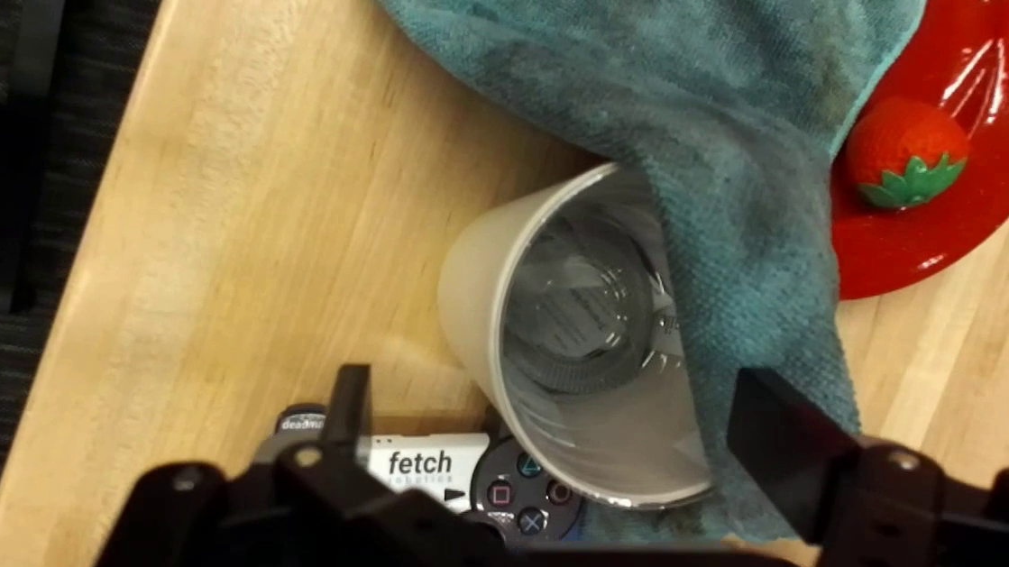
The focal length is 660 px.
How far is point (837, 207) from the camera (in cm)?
30.9
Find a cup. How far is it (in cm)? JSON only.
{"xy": [558, 306], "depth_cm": 26.0}
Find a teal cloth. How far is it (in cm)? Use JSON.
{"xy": [706, 86], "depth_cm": 25.3}
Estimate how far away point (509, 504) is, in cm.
26.4
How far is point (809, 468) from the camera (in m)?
0.13
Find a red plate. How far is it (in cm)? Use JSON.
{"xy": [894, 246], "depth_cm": 30.7}
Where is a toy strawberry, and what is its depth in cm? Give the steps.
Position in the image: (906, 147)
Endpoints: (870, 108), (937, 194)
Span in the image = √((937 − 870)² + (194 − 108)²) = 109 px
Physical span ≈ 4.8 cm
Distance = focal length × physical span / span in the image = 660 × 4.8 / 109 = 29.1 cm
